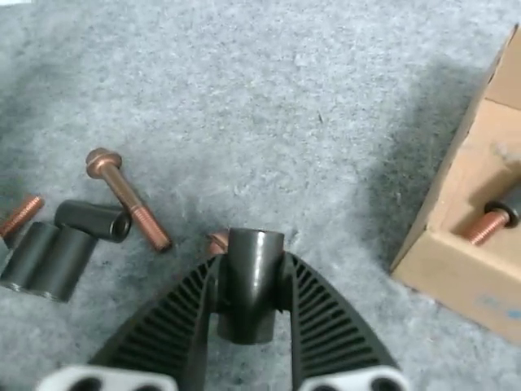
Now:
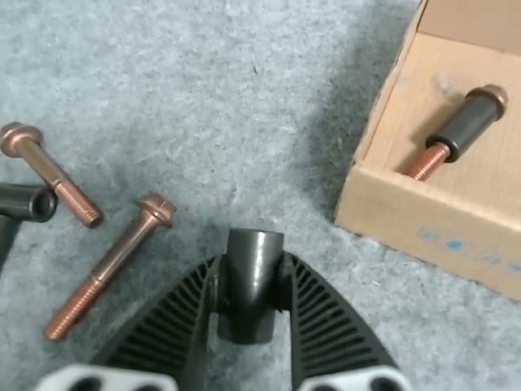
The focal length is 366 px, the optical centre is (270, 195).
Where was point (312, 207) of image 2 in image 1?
[369, 257]
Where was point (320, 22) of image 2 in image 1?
[383, 78]
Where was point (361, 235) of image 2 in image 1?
[418, 291]
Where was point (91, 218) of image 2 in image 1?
[162, 244]
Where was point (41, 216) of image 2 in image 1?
[118, 237]
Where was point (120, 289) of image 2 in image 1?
hidden
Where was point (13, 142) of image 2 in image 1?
[98, 165]
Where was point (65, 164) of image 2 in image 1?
[141, 190]
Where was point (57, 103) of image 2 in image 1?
[137, 132]
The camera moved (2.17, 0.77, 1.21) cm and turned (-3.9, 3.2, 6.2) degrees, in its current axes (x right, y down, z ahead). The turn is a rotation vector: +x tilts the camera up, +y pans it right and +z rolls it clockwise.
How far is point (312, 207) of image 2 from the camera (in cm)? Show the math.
Match in image 1: (369, 257)
Lens distortion: small
Corrected for the turn = (369, 257) rotated by (3.9, -3.2, -6.2) degrees = (351, 221)
Disparity in x = 351 - 312 = 39 px
Pixels from centre = 351 - 270 = 81 px
Depth = (focal length * move right - pixels from centre * move ahead) / disparity = (366 * 2.17 - 81 * 1.21) / 39 = (794.22 - 98.01) / 39 = 696.21 / 39 = 17.9 cm
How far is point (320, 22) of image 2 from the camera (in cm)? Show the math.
Match in image 1: (383, 78)
Lens distortion: small
Corrected for the turn = (383, 78) rotated by (3.9, -3.2, -6.2) degrees = (349, 41)
Disparity in x = 349 - 320 = 29 px
Pixels from centre = 349 - 270 = 79 px
Depth = (focal length * move right - pixels from centre * move ahead) / disparity = (366 * 2.17 - 79 * 1.21) / 29 = (794.22 - 95.59) / 29 = 698.63 / 29 = 24.1 cm
